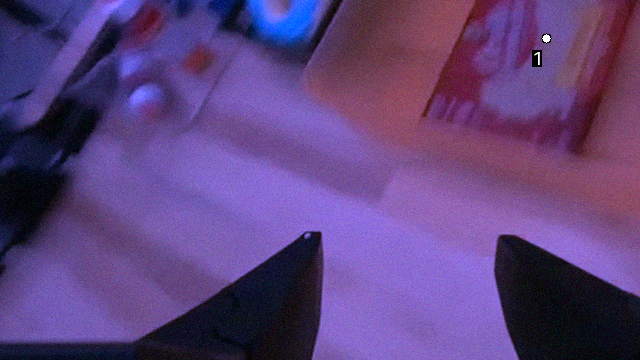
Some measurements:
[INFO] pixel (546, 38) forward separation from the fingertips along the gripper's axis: 0.216 meters
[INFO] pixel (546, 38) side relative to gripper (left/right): right
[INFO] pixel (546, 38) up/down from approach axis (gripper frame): up: 0.033 meters
